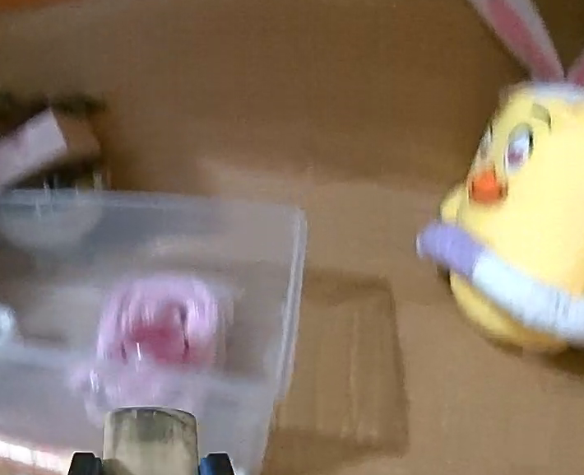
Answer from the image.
Compute the depth of pixel <173, 393> in camera coordinates. Use millimeters. Tell me briefly.
Answer:
Depth: 183 mm.
Which would the camera see as farther away: pixel <481, 454> or pixel <21, 223>? Answer in a sentence.
Answer:
Pixel <21, 223>, it's more distant.
In terms of depth, which comes first from the camera: pixel <433, 71> or pixel <395, 359>? Answer in a sentence.
Answer:
Pixel <395, 359> is closer.
please estimate depth for pixel <248, 352>
Use millimeters. Answer in a sentence.
Answer:
The depth is 299 mm.
From where this photo was taken, how far away is pixel <289, 197> (millimeters)? Answer in a sentence.
Answer:
It's about 438 mm away.
